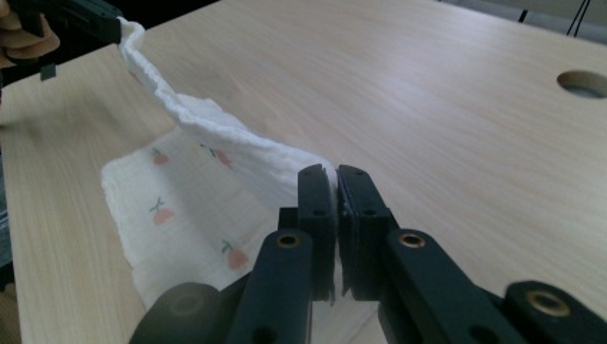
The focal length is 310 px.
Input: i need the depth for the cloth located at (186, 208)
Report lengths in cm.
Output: 26.7 centimeters
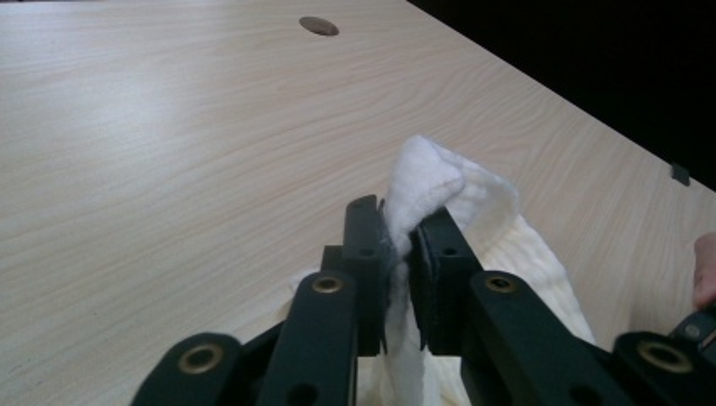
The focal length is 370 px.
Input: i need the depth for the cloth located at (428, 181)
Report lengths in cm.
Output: 9.9 centimeters
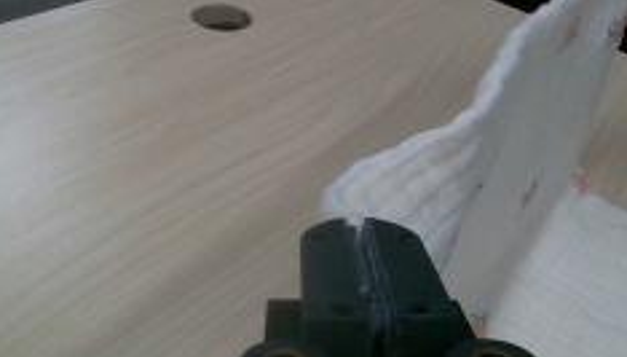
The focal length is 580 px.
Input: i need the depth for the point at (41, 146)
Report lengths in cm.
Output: 32.8 centimeters
